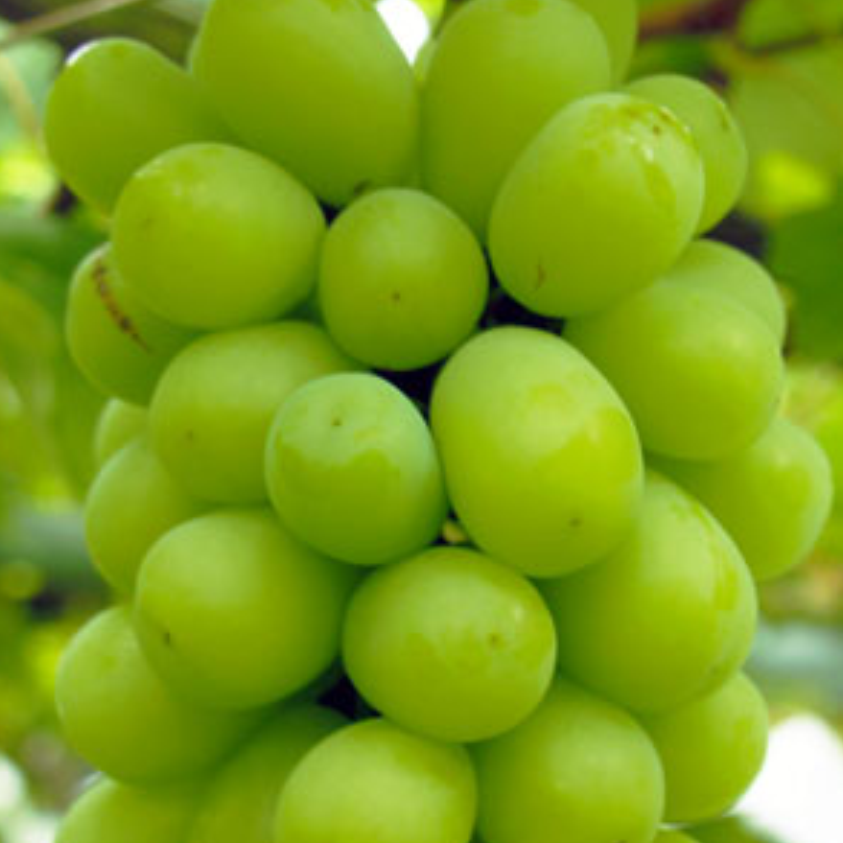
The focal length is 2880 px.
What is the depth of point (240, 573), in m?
0.334
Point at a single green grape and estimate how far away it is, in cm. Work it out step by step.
Location: (536, 450)
Edge pixels: (484, 332), (585, 565)
Size in the image = √((585 - 484)² + (565 - 332)²) = 254 px
Physical size ≈ 2.9 cm
Distance = focal length × physical size / size in the image = 2880 × 2.9 / 254 = 32.9 cm
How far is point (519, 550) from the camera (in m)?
0.329
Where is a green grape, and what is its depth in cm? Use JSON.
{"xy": [502, 90], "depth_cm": 34.7}
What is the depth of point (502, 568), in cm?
33.5
